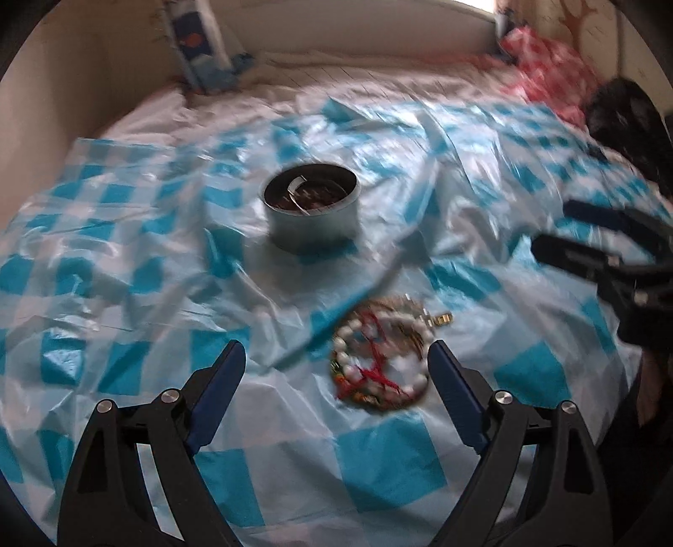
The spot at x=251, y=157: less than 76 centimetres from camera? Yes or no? Yes.
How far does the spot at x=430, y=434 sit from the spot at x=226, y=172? 41.4 centimetres.
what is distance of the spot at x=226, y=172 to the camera 36.1 centimetres.
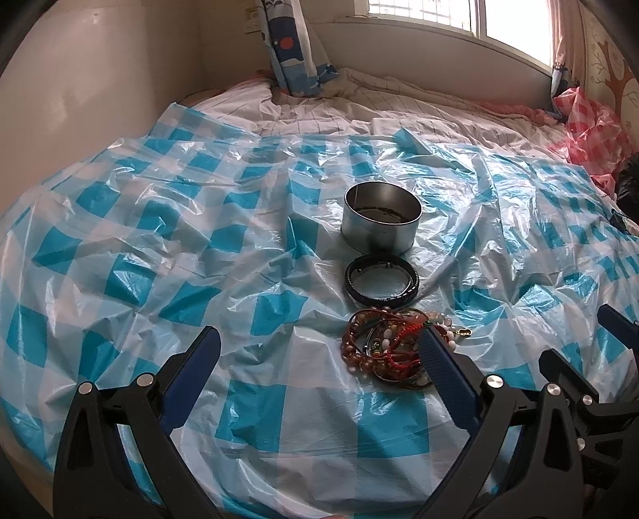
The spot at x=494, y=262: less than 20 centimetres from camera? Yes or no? No.
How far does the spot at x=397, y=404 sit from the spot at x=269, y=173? 41.6 centimetres.
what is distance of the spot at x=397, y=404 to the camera 15.5 centimetres.
